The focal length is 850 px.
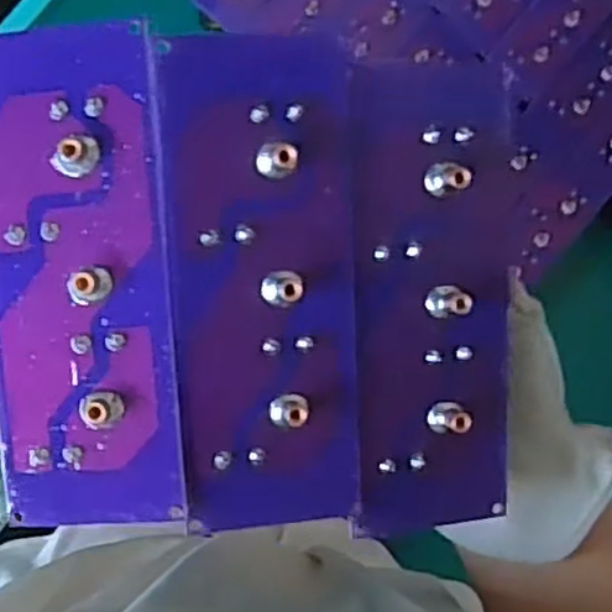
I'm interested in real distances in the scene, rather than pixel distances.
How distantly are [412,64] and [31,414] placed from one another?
0.611m

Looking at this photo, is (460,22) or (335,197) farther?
(460,22)

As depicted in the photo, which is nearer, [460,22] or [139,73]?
[139,73]

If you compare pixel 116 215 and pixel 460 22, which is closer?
pixel 116 215

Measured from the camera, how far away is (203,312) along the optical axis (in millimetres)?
238

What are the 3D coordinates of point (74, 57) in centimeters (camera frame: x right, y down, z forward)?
(-6.3, -6.6, 23.0)

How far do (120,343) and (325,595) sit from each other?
13.8cm

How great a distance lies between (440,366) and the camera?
267 mm

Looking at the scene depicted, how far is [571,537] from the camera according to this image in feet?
0.992

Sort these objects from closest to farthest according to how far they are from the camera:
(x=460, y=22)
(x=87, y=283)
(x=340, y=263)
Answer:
1. (x=87, y=283)
2. (x=340, y=263)
3. (x=460, y=22)

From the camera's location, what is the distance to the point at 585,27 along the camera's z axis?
786mm

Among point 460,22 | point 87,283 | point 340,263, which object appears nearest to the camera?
point 87,283

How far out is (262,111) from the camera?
9.44 inches

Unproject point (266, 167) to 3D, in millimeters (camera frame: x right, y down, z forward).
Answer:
(-12, -37, 241)

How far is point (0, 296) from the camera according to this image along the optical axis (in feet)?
0.767

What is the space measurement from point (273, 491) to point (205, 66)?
12.1 cm

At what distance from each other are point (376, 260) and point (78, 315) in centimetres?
8.7

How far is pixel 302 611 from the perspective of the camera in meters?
0.288

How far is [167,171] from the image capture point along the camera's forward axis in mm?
233

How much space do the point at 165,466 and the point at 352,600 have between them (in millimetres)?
112

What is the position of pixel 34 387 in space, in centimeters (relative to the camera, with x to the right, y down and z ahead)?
(-7.9, 2.3, 23.5)

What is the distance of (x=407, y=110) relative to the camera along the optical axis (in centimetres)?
76.5

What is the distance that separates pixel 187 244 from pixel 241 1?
1.907 feet
